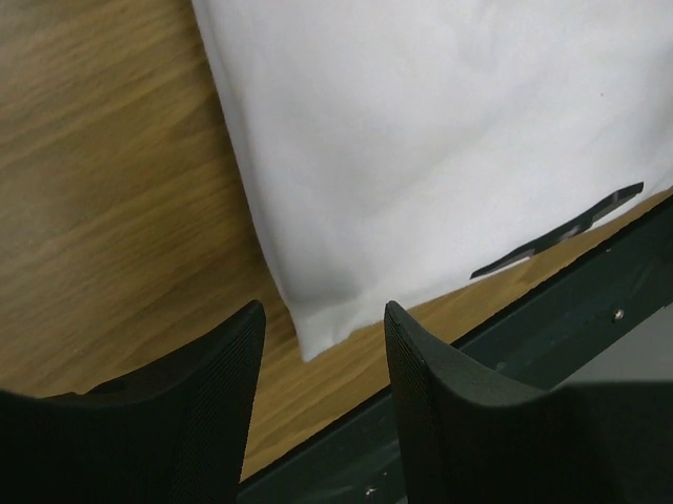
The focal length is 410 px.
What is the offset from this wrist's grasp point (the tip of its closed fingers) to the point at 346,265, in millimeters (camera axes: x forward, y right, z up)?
(7, 9, 16)

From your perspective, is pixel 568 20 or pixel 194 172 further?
pixel 568 20

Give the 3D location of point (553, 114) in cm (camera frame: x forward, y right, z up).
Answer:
(17.9, 9.4, 6.2)

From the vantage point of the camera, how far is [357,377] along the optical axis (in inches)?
8.97

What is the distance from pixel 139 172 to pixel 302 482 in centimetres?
21.2

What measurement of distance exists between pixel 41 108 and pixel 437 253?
5.70 inches

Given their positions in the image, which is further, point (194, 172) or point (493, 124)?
point (493, 124)

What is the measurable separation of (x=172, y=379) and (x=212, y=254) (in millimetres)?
80

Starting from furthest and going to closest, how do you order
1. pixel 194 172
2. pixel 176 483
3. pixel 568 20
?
pixel 568 20 > pixel 194 172 > pixel 176 483

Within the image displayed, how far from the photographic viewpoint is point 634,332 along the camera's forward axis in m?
0.374

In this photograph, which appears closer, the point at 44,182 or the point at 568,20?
the point at 44,182

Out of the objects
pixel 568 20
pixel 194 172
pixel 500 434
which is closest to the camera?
pixel 500 434

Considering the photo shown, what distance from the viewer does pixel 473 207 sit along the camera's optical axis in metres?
0.177

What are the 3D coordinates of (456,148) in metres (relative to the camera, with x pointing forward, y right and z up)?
(0.158, 0.045, 0.042)

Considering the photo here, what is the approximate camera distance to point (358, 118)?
5.13 inches

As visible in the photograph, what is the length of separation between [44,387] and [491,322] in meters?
0.237

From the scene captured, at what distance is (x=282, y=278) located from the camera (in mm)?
153

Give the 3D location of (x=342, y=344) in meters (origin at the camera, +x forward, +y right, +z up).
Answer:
(0.210, 0.002, -0.045)

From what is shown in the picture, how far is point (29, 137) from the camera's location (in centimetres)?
11.2

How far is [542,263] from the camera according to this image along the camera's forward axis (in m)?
0.255

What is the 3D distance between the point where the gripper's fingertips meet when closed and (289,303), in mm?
17

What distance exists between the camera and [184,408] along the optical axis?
0.239 ft

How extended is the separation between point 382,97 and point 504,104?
0.200 ft

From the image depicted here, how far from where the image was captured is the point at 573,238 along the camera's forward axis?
0.258 meters

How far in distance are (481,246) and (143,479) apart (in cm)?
16.0

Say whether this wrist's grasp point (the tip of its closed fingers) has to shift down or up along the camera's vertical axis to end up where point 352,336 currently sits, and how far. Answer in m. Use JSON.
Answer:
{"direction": "down", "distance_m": 0.022}

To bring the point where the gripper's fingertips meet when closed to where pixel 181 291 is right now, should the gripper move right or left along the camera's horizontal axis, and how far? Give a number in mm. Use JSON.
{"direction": "left", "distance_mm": 53}
